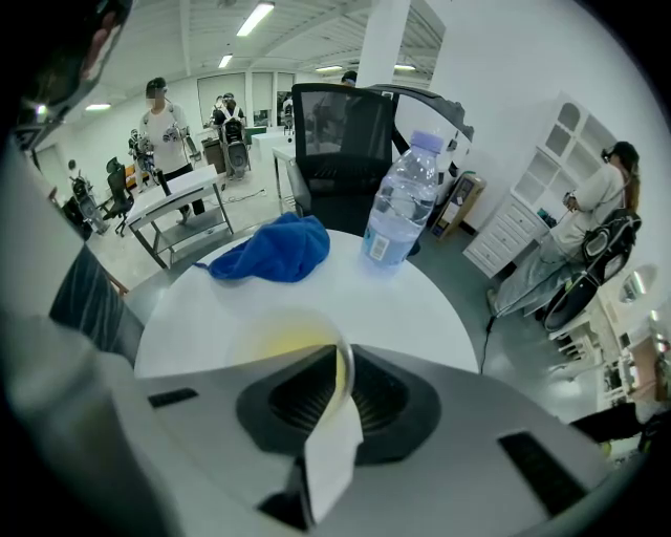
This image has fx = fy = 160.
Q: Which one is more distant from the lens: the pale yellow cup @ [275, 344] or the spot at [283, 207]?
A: The spot at [283, 207].
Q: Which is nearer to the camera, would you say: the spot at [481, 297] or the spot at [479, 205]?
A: The spot at [481, 297].
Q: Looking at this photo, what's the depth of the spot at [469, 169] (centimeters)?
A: Around 129.1 cm.
